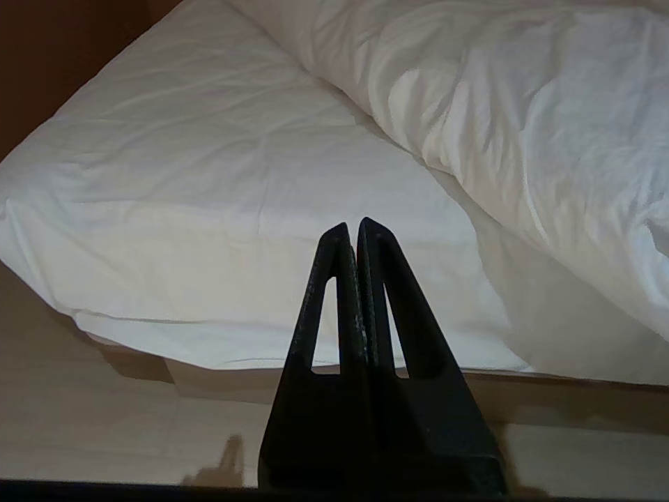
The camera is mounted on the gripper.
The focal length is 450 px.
For the floor @ (7, 411) and point (88, 46), which is farther from the camera? Answer in a sentence. Answer: Point (88, 46) is more distant.
depth of point (213, 62)
(in inches) Answer in a sentence. Answer: It's 31.9in away.
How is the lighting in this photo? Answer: Dim and slightly warm
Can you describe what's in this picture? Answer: A closed black gripper points toward a bed with a white sheet and a rumpled white cover, with a pale floor below.
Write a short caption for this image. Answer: A black gripper reaches toward a bed with white bedding.
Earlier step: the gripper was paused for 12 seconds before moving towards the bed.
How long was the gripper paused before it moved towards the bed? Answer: It was paused for 12 seconds.
